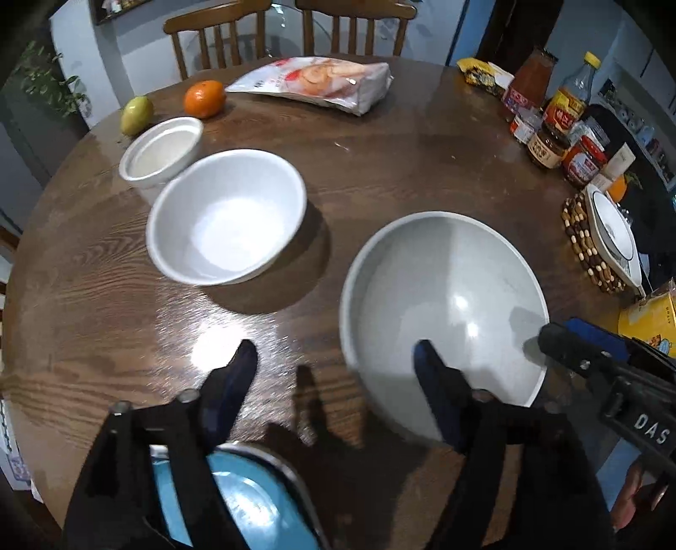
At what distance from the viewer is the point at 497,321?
166 mm

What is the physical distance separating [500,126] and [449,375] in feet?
1.532

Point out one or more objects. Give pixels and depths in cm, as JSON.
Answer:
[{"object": "small white ramekin", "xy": [163, 150], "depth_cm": 18.9}, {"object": "wide pale grey ceramic bowl", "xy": [444, 309], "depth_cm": 18.5}, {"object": "medium white bowl", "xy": [226, 216], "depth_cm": 20.4}]

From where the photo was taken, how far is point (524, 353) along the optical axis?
0.139m

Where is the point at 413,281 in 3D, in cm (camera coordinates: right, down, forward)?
(5.3, 0.4, 17.9)

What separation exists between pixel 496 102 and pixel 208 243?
61.0 centimetres

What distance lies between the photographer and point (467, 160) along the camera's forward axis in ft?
0.909

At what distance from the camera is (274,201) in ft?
0.644

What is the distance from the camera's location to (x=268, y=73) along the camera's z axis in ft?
1.011

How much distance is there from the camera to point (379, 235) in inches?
5.74

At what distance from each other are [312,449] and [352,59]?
0.622 metres

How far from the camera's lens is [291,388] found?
16.1cm

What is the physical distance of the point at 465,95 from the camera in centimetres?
37.8

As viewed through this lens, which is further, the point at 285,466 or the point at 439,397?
the point at 285,466

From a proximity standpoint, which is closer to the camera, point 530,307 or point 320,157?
point 530,307

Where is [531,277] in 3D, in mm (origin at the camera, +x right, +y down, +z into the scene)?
(135, 1, 146)

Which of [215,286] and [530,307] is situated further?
[215,286]

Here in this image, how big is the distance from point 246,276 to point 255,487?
5.39 inches
